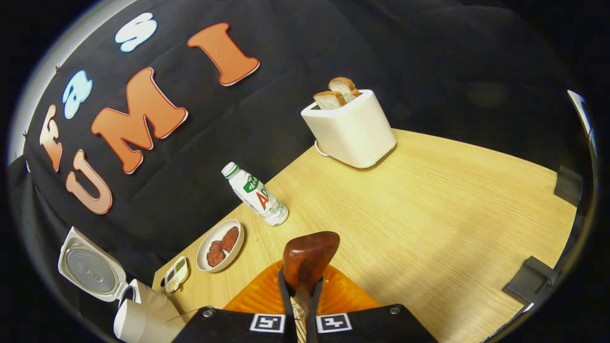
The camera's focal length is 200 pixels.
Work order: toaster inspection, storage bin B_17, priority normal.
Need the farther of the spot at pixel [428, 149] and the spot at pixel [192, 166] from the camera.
I'd go with the spot at pixel [192, 166].
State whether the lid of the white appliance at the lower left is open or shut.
The lid is open.
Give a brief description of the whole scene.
A light wooden table stands in front of a black cloth backdrop with large orange and blue-and-white letters on it. On the table are a white toaster with bread in it, a white bottle, a dish of reddish-brown food and a white appliance at the left. Orange gripper fingers at the bottom of the view are at a dark brown, glossy object.
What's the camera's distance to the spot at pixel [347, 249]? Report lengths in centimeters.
The depth is 29.9 centimetres.
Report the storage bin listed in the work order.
B_17
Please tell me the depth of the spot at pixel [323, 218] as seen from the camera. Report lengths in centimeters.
I'd say 39.3 centimetres.
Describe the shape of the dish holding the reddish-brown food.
Round or oval, like a shallow bowl.
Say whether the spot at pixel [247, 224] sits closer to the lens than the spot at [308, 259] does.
No.
